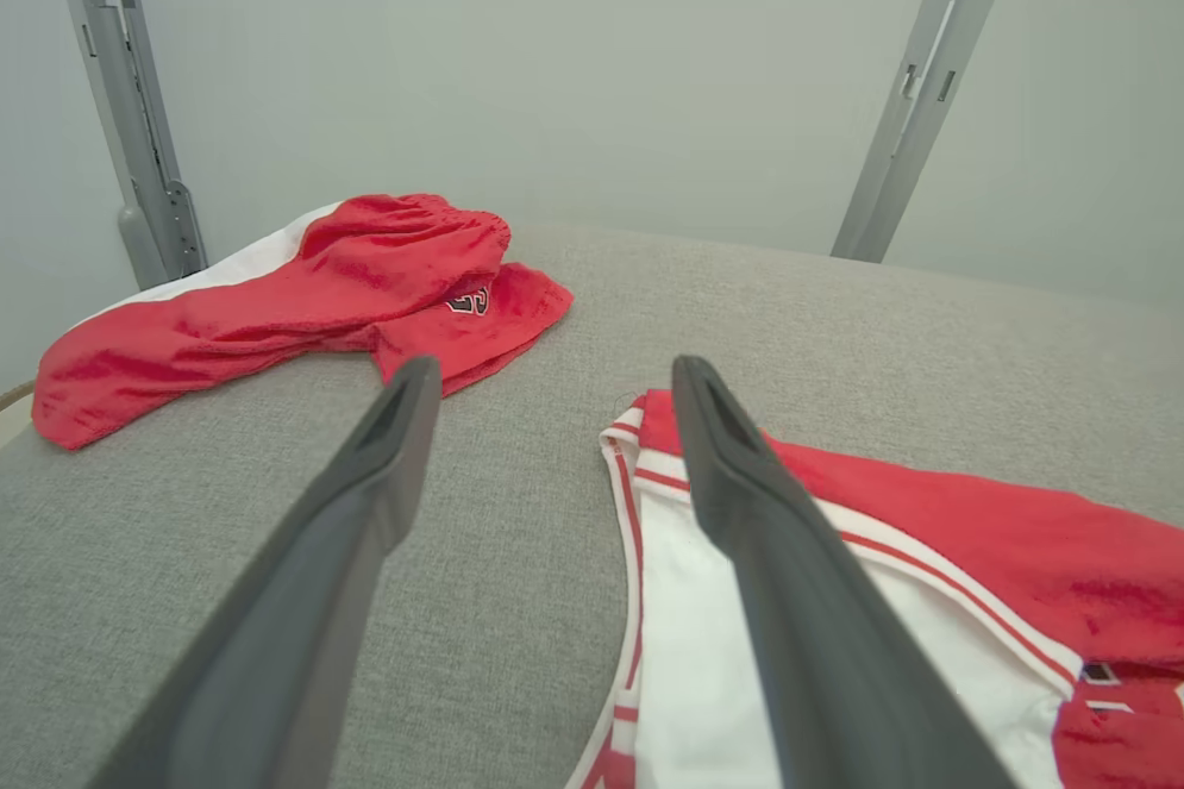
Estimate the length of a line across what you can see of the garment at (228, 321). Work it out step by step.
True span ~ 28.7 cm
Endpoints: (50, 347), (545, 275)
Span in pixels = sqrt((545 - 50)**2 + (347 - 275)**2) = 500 px
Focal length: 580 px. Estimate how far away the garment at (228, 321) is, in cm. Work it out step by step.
Distance = focal length * true span / span in pixels = 580 * 28.7 / 500 = 33.3 cm
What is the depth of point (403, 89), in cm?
76.1
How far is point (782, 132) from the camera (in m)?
0.734
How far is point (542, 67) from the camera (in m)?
0.727
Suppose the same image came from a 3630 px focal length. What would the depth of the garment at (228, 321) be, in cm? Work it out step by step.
Distance = focal length * true span / span in pixels = 3630 * 28.7 / 500 = 208.4 cm
